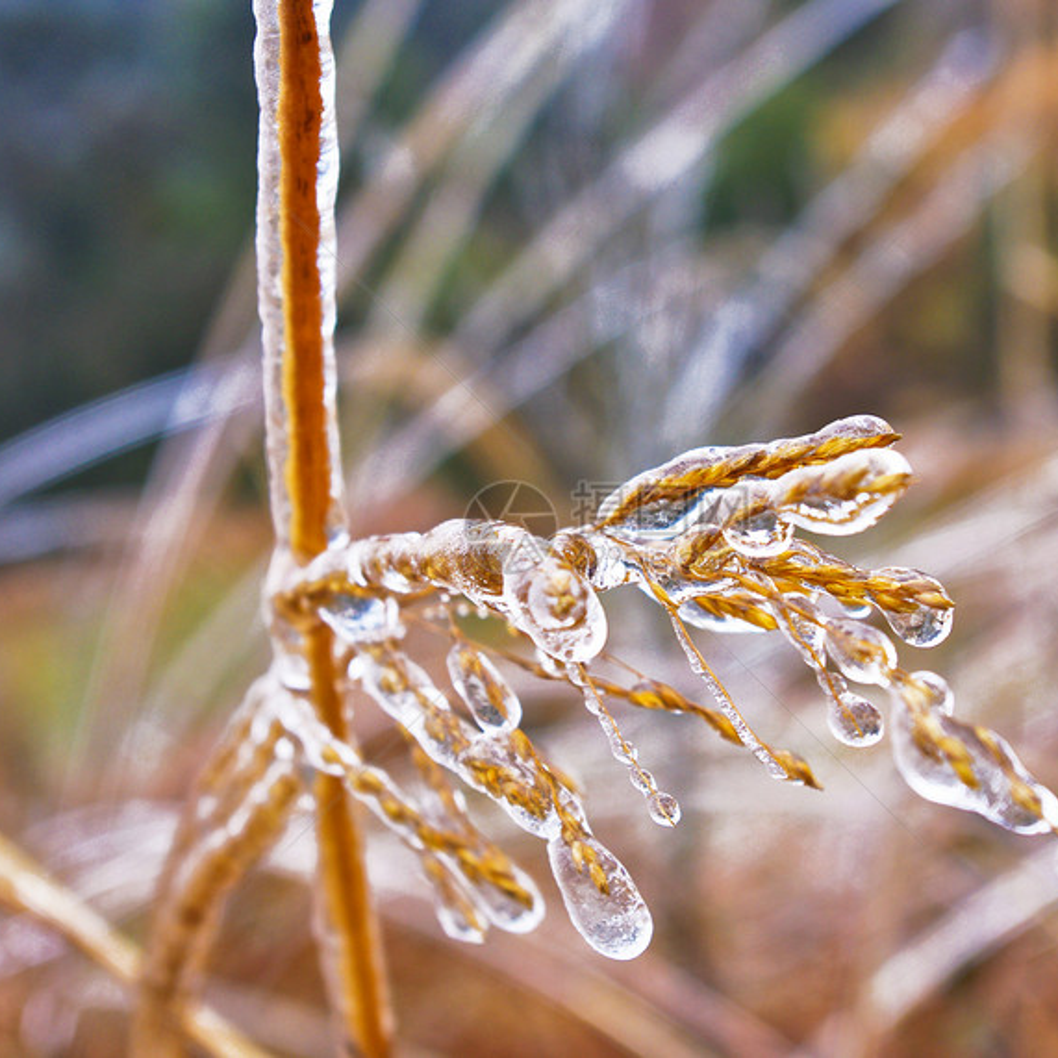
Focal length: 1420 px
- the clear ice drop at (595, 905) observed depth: 12 cm
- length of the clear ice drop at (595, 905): 1 cm
